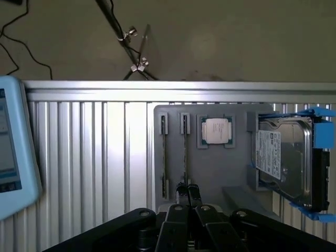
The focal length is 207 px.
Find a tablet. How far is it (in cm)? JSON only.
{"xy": [13, 146], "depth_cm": 32.3}
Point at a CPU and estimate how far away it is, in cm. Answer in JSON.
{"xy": [216, 132], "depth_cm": 34.2}
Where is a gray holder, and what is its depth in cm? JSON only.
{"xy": [210, 174], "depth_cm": 35.5}
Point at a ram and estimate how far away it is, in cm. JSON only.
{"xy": [184, 150], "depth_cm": 35.1}
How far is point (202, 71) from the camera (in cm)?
122.6
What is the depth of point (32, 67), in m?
1.202
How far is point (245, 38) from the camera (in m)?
1.236
